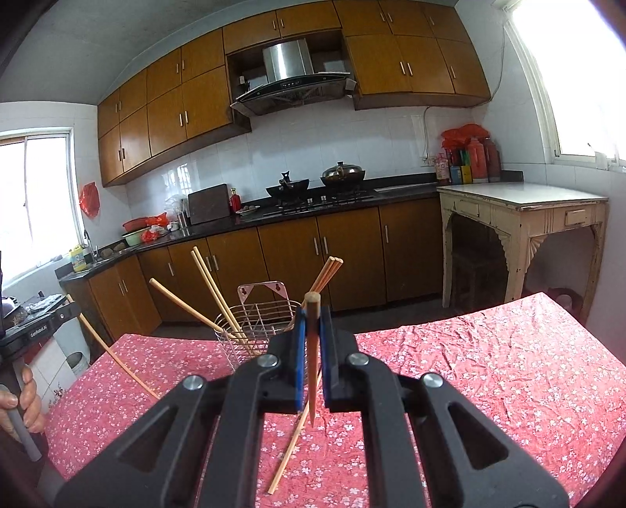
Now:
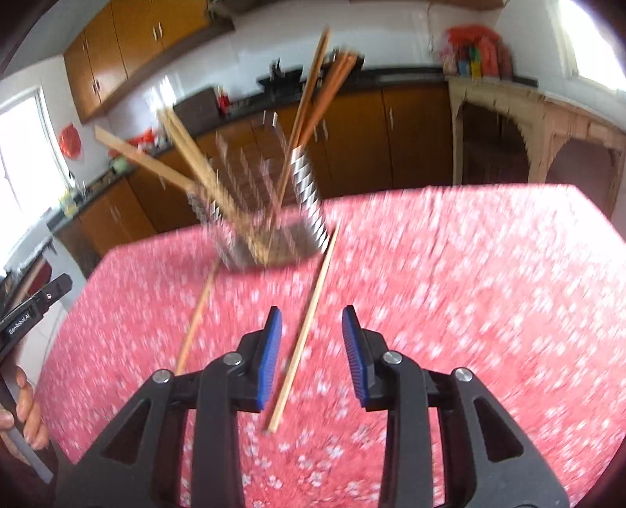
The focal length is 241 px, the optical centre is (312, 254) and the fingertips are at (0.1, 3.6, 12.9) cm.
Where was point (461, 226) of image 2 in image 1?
[423, 357]
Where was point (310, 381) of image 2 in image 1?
[297, 465]
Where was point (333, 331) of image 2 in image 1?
[314, 437]
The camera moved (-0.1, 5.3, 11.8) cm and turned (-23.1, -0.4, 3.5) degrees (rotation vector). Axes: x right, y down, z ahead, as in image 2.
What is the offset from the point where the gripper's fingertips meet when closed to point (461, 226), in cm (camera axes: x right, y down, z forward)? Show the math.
Same point in image 1: (423, 357)
Lens distortion: too large to triangulate
Depth ≈ 28.2 cm
Right of the camera ≈ 20.4 cm
Down from the camera ≈ -3.9 cm
Offset = (right, down, depth) - fingertips = (20.4, -3.9, 28.2) - (0.1, 3.6, 12.9) = (20.3, -7.5, 15.3) cm
Between the fingers? no
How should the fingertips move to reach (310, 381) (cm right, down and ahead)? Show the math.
Same point in image 1: (297, 465)
Lens distortion: too large to triangulate
Depth ≈ 18.5 cm
Right of the camera ≈ -0.2 cm
Down from the camera ≈ 10.8 cm
Offset = (right, down, depth) - fingertips = (-0.2, 10.8, 18.5) - (0.1, 3.6, 12.9) = (-0.3, 7.2, 5.6) cm
Between the fingers? no
